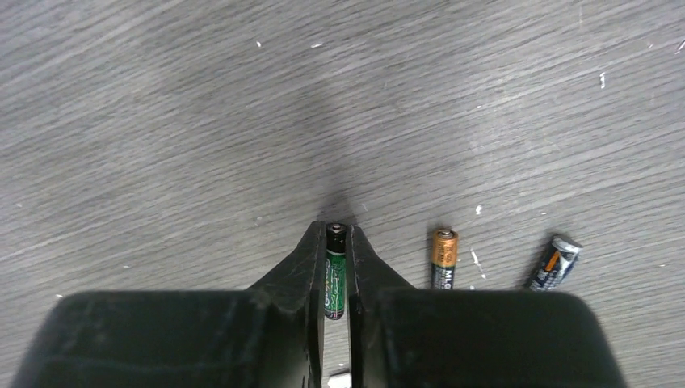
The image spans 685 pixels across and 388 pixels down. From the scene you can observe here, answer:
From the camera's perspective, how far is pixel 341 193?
0.147 m

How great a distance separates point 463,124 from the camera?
13.4 cm

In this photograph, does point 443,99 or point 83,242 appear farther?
point 83,242

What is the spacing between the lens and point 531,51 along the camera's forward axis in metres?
0.124

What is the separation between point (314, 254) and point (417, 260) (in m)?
0.063

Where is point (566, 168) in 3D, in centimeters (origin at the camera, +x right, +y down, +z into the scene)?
(8.7, -1.0, 13.6)

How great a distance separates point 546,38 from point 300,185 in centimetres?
10.6

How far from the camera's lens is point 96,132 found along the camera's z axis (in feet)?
0.481

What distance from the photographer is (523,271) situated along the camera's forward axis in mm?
151

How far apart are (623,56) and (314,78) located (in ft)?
0.362

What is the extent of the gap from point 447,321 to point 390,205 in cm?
11.5

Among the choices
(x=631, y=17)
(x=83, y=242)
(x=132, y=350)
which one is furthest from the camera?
(x=83, y=242)

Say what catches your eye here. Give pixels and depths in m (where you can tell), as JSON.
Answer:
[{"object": "orange-topped battery", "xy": [443, 257], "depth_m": 0.142}, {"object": "dark blue battery", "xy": [554, 261], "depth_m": 0.140}, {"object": "green battery", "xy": [335, 283]}]

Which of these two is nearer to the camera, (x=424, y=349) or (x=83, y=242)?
(x=424, y=349)

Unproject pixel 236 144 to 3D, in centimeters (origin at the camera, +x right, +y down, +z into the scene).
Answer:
(-4.5, -2.1, 14.3)

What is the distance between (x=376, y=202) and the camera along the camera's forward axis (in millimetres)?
147

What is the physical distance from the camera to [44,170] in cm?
15.4

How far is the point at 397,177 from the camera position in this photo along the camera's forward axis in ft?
0.468
